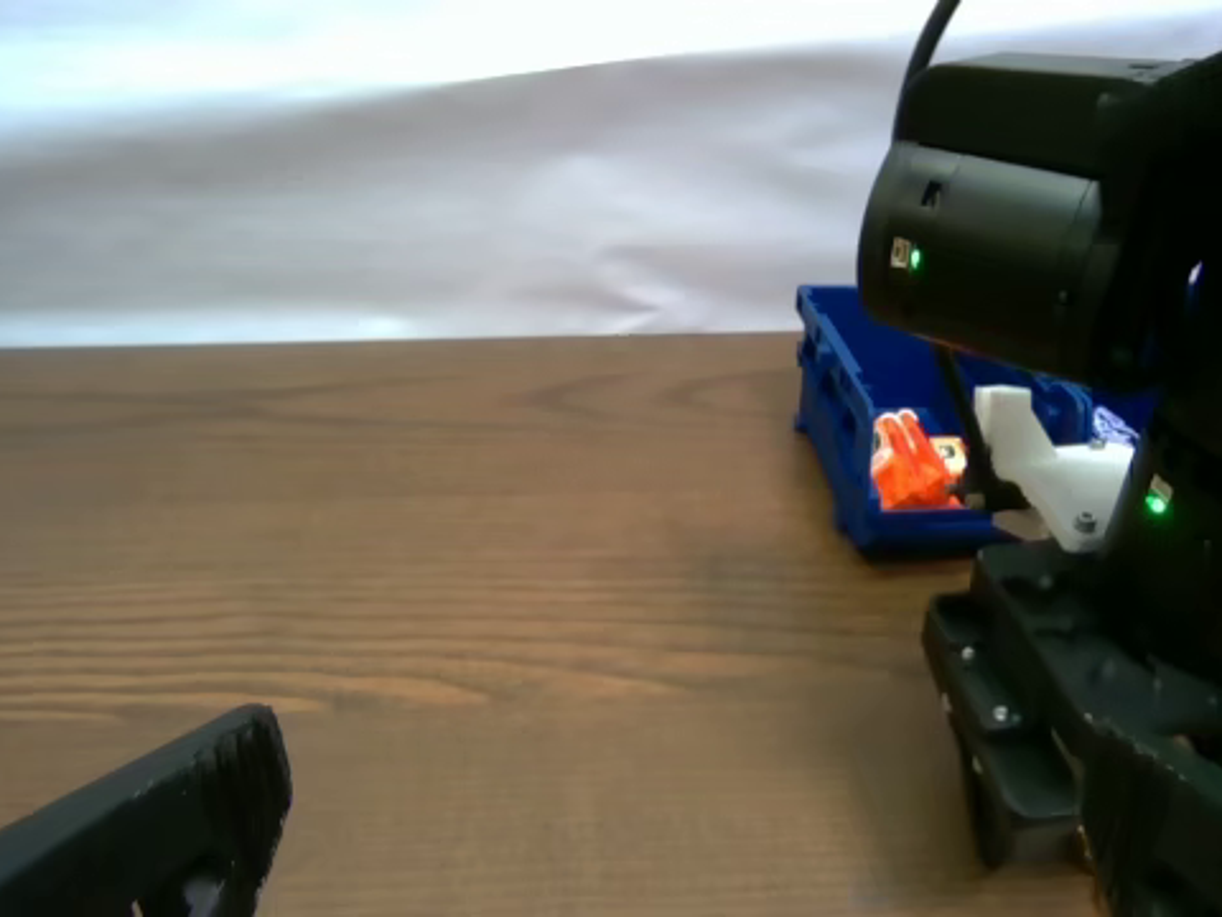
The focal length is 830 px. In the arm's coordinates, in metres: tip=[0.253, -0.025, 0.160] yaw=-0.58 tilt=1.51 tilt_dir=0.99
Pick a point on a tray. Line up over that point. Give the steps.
Tray: pixel (851, 421)
Going straight down, the gripper lands: below the image
Error right in the image: about 0.069 m
Error up in the image: about 0.283 m
Image right, in the arm's axes = (cos(yaw), sin(yaw)) = (cos(-0.58), sin(-0.58)) = (0.836, -0.548)
Image up, in the arm's axes = (-sin(yaw), cos(yaw)) = (0.548, 0.836)
Move = error right * image right + error up * image up = 0.069 * (0.836, -0.548) + 0.283 * (0.548, 0.836) = (0.213, 0.199) m
Target = tip + move = (0.253, -0.025) + (0.213, 0.199) = (0.466, 0.174) m
Distance to move = sqrt(0.213^2 + 0.199^2) = 0.291 m
Lined up before the move (within 0.02 m)? 0.291 >= 0.02, so no
